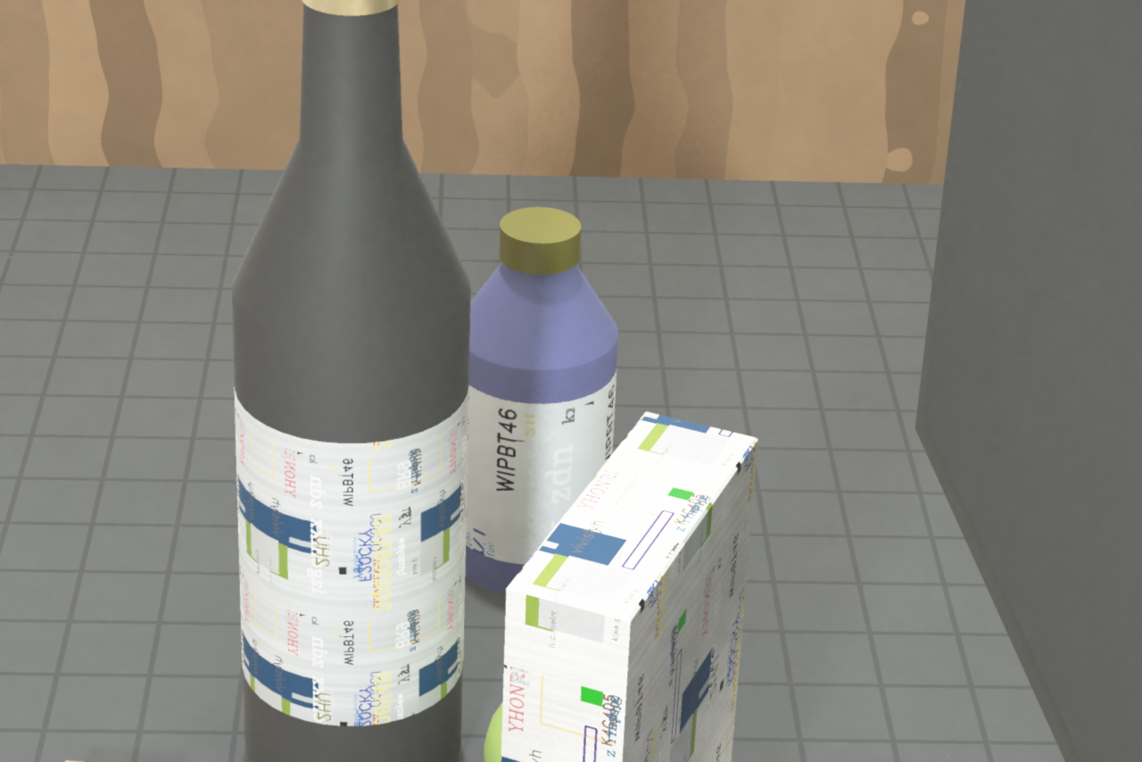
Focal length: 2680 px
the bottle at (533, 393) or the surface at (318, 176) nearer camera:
the surface at (318, 176)
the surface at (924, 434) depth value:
89.5 cm
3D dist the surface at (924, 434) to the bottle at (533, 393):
16.2 cm
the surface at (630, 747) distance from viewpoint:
71.6 cm
